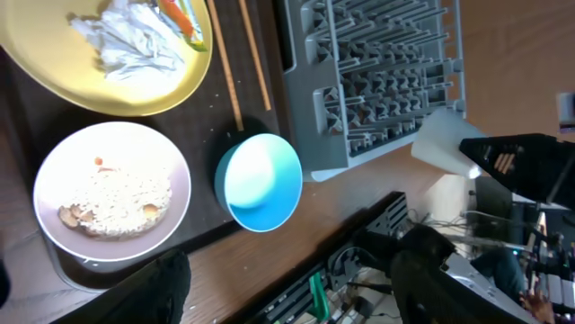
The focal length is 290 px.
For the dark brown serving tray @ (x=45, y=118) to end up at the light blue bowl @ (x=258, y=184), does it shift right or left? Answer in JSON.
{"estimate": "right"}
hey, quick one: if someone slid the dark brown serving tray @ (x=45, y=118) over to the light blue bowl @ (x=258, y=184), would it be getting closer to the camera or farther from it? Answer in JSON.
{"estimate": "farther"}
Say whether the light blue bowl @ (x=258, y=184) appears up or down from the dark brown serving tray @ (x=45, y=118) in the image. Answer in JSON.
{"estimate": "down"}
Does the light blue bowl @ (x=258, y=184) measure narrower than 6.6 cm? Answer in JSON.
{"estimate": false}
